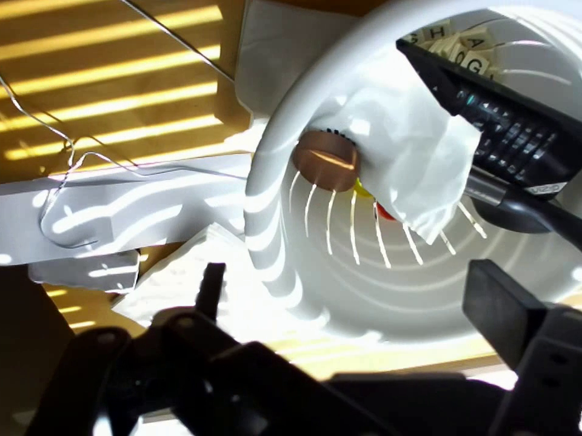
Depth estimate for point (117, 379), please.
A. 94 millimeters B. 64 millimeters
A.
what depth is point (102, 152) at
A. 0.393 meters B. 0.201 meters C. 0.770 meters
A.
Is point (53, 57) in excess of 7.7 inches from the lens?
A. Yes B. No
A.
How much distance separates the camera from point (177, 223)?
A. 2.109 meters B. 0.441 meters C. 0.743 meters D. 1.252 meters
B.
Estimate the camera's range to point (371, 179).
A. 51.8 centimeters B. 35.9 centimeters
B.
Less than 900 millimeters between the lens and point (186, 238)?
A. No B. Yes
B.
